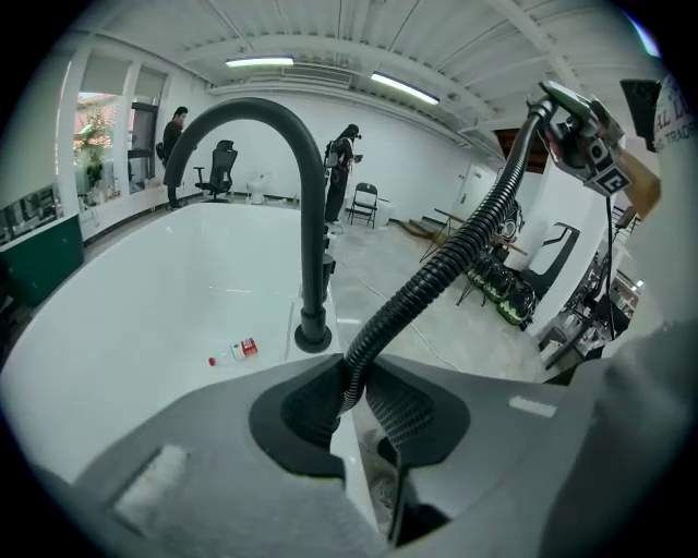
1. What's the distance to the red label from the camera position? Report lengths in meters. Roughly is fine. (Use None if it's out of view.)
0.5 m
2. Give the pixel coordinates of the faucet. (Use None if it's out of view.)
312,218
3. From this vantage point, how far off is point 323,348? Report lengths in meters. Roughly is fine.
0.2 m
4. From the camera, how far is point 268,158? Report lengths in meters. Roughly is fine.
3.0 m
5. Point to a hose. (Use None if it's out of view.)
435,282
